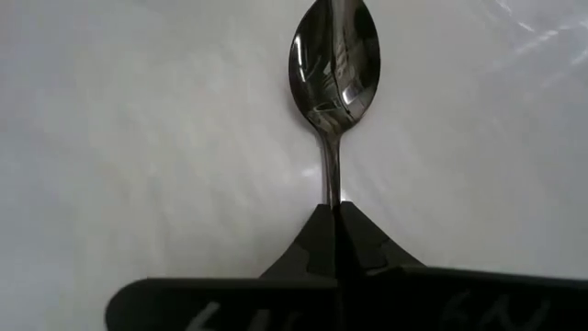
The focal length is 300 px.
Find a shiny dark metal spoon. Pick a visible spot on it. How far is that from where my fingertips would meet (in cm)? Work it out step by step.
Where the fingertips would meet: pixel (325, 217), depth ≈ 10.9 cm
Shiny dark metal spoon: pixel (333, 64), depth ≈ 10.7 cm
Ahead = object depth − fingertip depth = 10.7 − 10.9 = -0.2 cm
Right of the fingertips ≈ 0.3 cm
Down from the fingertips ≈ -5.5 cm
Total distance = √(ahead² + right² + down²) = √((-0.2)² + 0.3² + (-5.5)²) = 5.5 cm
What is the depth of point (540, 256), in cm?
10.8
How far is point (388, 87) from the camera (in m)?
0.13
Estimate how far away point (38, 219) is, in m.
0.11
